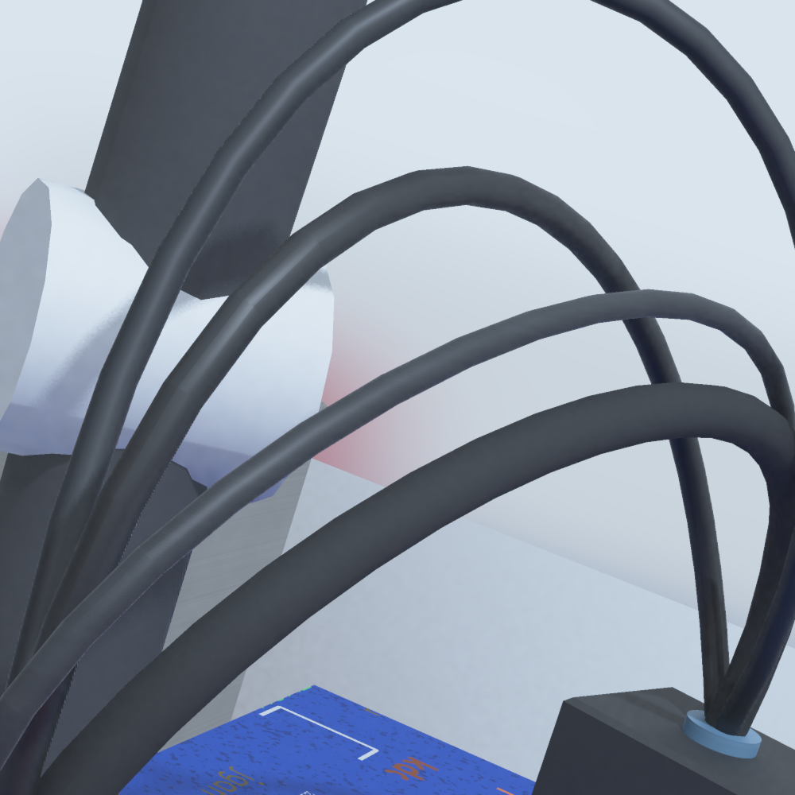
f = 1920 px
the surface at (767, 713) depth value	400 cm
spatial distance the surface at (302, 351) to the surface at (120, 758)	17 cm
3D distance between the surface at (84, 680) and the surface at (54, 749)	2 cm
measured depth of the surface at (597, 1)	45 cm
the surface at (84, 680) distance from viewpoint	52 cm
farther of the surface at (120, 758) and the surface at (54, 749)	the surface at (54, 749)
